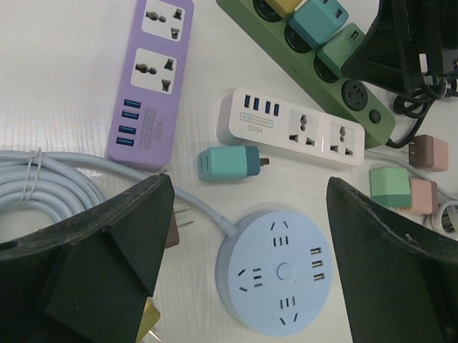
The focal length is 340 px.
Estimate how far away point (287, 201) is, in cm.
35.1
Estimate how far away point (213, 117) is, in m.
0.331
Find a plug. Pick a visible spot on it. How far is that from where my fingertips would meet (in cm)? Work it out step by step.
Where the fingertips would meet: pixel (248, 181), depth ≈ 15.0 cm
Plug: pixel (221, 162), depth ≈ 28.4 cm
Forward = object depth - fingertip depth = 28.4 - 15.0 = 13.4 cm
Right of the fingertips ≈ -2.6 cm
Down from the fingertips ≈ 0.0 cm
Total distance = sqrt(forward^2 + right^2 + down^2) = sqrt(13.4^2 + (-2.6)^2 + 0.0^2) = 13.6 cm
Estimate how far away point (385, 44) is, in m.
0.286
